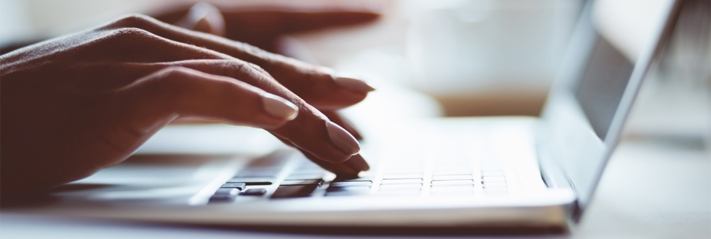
Q1. What is the depth value of the keyboard key at 293,191?
A. 7.6 inches B. 5.2 inches
A1. A

Q2. is the laptop keyboard at 370,184 closer than 10 inches to the camera
A. No B. Yes
A2. B

Q3. How far away does the surface at 29,145 sit from the point where this was shot?
A. 15.4 inches B. 8.1 inches
A3. B

Q4. what is distance between the keyboard key at 293,191 and the laptop keyboard at 370,184
A. 1.1 inches B. 0.5 inches C. 2.1 inches
A4. A

Q5. Could you work out the distance between the surface at 222,67 and the surface at 105,53?
A. 2.0 inches B. 1.1 inches C. 0.7 inches
A5. A

